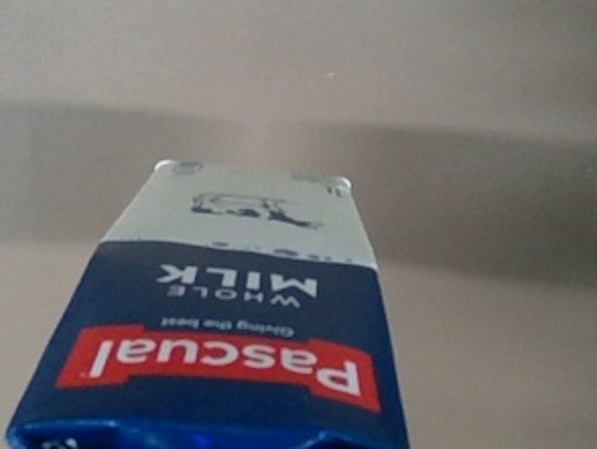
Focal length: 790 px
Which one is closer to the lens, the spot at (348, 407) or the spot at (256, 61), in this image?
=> spot at (348, 407)
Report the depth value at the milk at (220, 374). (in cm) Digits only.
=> 13.0
